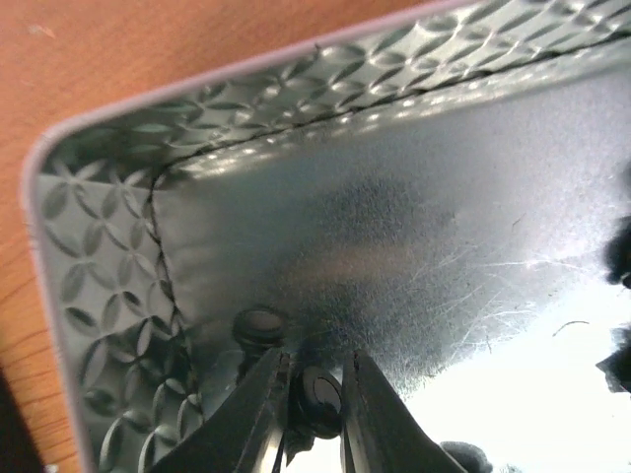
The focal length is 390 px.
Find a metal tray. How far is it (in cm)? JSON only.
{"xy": [404, 181], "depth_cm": 10.7}
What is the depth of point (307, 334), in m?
0.112
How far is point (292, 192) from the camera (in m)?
0.111
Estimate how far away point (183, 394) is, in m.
0.110
